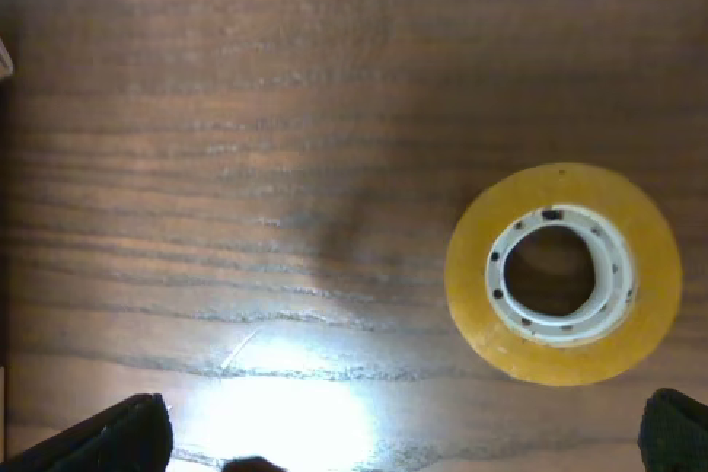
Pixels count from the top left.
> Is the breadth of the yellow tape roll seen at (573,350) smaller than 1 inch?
no
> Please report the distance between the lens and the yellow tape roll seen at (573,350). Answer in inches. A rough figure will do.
The depth is 5 inches.
